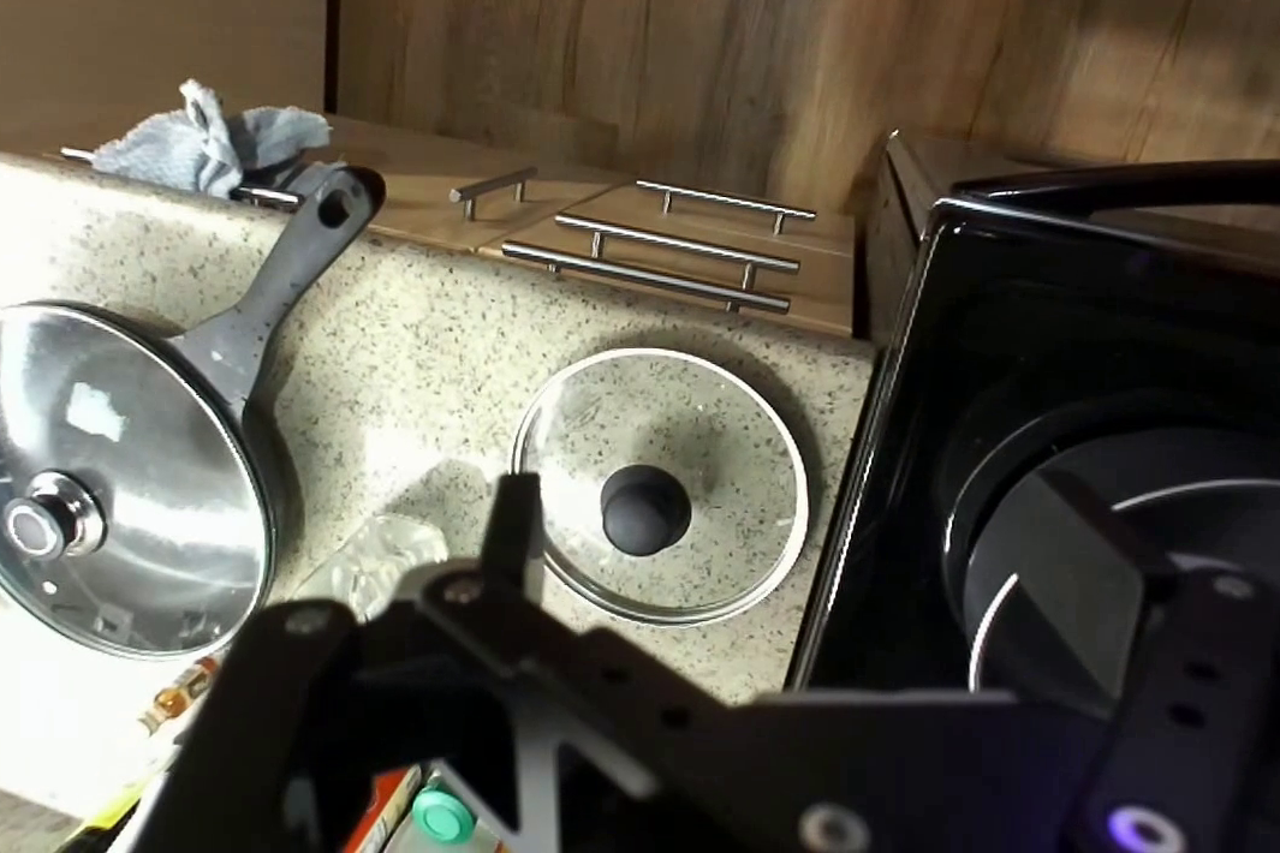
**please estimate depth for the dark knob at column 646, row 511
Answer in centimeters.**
50.5 cm

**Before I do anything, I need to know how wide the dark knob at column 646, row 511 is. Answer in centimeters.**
5.3 cm

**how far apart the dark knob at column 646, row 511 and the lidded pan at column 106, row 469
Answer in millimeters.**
355 mm

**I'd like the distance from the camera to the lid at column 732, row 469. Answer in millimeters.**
542 mm

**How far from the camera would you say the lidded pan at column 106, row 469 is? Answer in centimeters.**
57.1 cm

